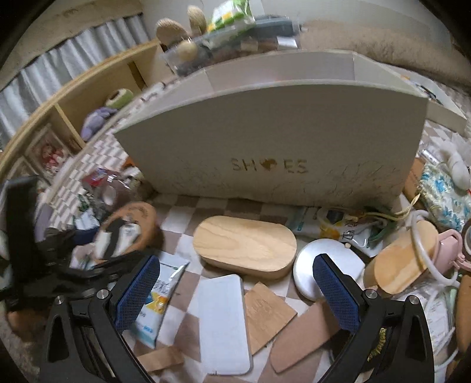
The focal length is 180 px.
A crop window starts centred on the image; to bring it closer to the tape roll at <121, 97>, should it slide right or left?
left
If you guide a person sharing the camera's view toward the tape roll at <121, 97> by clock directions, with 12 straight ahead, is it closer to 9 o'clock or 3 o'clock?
9 o'clock
